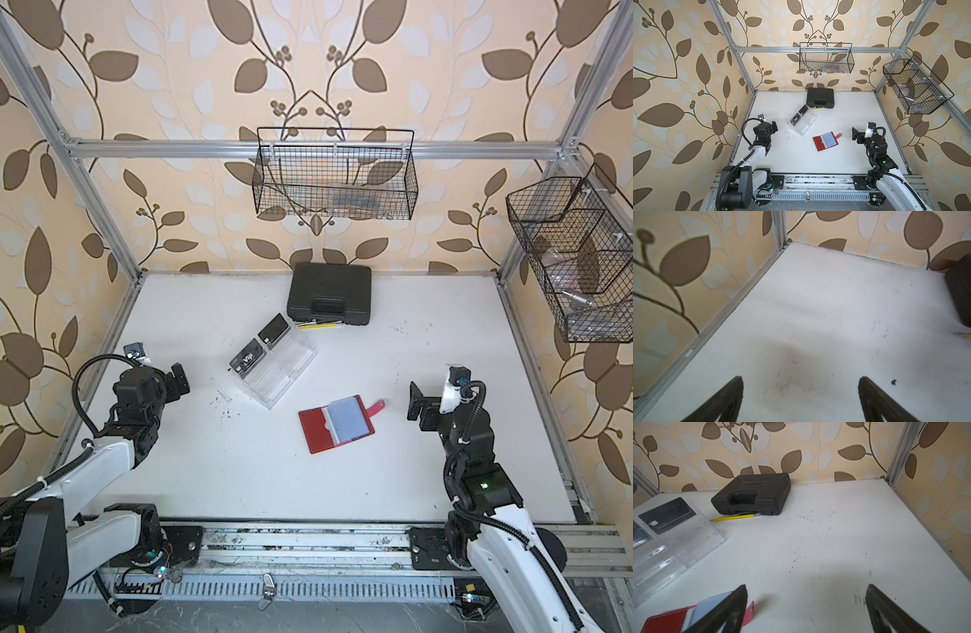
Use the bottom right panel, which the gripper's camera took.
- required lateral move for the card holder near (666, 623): left
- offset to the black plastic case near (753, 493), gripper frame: 17.3 centimetres to the left, 0.1 centimetres up, 33.5 centimetres forward
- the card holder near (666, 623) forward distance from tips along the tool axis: 5.6 centimetres
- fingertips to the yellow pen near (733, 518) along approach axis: 31.2 centimetres
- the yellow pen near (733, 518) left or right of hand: left
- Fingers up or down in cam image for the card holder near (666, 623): down
